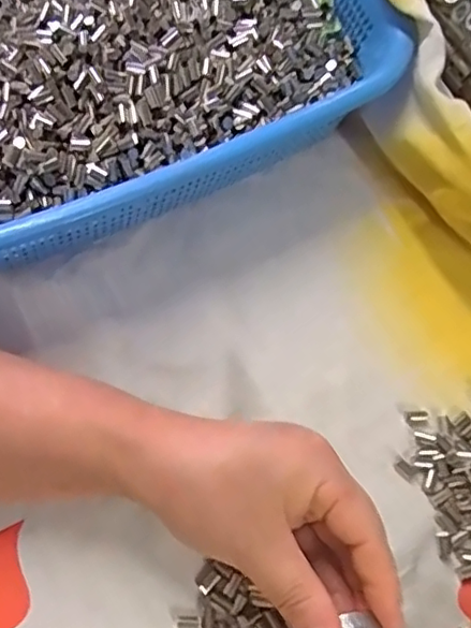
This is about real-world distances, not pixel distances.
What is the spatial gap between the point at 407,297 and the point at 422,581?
145mm

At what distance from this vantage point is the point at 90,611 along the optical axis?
0.288 meters

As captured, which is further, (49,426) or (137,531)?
(137,531)

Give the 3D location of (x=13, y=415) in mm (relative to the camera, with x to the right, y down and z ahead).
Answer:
(-92, 42, 250)

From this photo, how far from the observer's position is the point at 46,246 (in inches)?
12.77

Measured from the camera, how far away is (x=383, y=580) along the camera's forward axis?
10.04 inches

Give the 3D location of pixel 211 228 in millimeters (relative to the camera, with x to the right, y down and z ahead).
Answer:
(-14, -49, 360)

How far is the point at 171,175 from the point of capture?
0.290 metres

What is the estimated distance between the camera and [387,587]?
0.838 ft

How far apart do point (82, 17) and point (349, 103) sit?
147 mm

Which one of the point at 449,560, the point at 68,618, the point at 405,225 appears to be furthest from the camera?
the point at 405,225

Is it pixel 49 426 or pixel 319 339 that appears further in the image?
pixel 319 339

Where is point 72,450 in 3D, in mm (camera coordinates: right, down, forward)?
(-68, 57, 254)

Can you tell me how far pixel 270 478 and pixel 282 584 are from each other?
41mm

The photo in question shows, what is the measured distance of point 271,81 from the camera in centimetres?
34.3

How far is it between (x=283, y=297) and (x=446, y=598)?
0.552 ft

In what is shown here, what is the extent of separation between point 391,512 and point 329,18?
274 mm

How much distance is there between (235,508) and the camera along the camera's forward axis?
9.77 inches

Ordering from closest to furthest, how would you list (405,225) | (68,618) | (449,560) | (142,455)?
(142,455)
(68,618)
(449,560)
(405,225)

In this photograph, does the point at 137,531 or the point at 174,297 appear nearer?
the point at 137,531

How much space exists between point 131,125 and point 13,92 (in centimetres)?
6.5

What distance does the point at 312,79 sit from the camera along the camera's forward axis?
0.354 m

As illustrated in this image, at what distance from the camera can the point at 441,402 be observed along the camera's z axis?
34.4 cm
